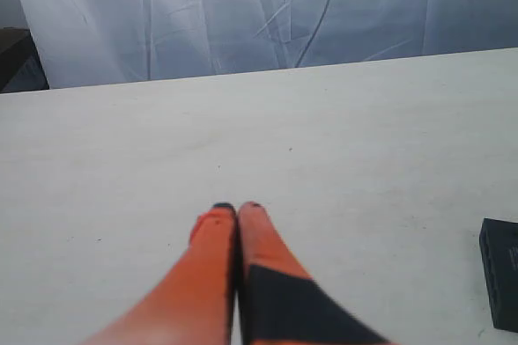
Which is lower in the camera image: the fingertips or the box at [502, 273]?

The box at [502, 273]

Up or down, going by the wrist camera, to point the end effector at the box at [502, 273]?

Down

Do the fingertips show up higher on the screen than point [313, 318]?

Yes

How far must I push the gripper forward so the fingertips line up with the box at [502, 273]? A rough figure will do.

About 6 inches

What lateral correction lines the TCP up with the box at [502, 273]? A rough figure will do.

7 inches right

